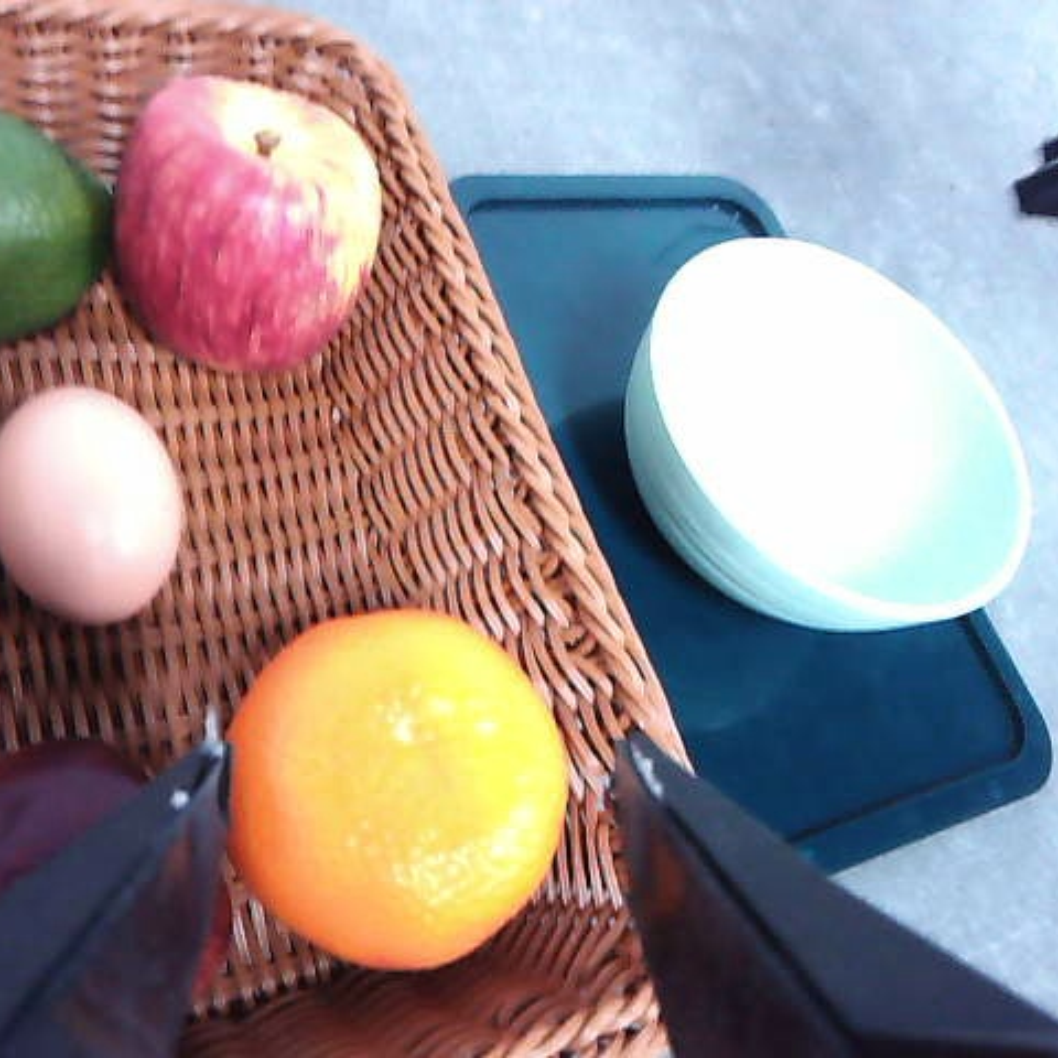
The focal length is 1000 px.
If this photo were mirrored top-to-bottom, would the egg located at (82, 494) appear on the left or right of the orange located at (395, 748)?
left
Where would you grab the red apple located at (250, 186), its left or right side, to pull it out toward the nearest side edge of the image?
left
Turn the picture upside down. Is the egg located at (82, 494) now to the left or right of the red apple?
right
